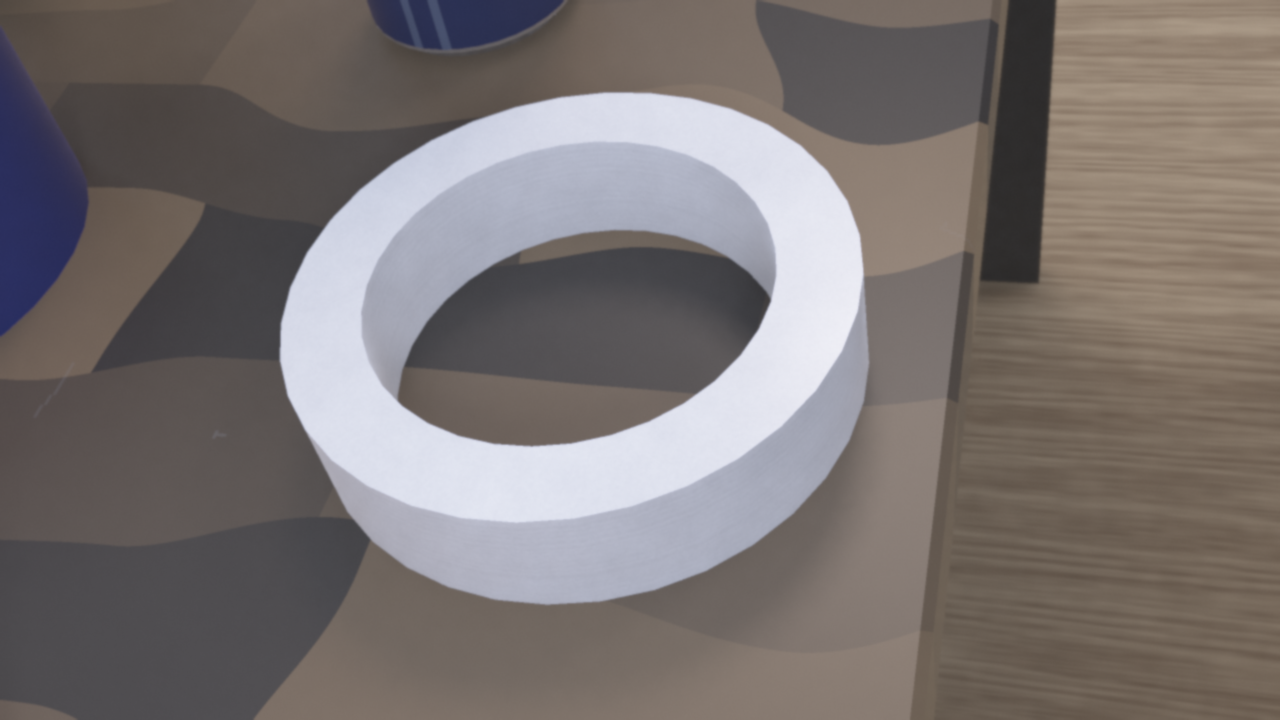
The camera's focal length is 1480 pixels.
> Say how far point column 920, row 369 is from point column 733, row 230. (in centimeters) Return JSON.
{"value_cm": 4.7}
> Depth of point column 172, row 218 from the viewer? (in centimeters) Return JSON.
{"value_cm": 33.5}
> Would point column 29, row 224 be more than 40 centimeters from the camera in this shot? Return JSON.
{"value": false}
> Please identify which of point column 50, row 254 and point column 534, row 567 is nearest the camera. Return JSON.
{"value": "point column 534, row 567"}
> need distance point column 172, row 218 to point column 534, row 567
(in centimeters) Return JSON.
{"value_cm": 14.4}
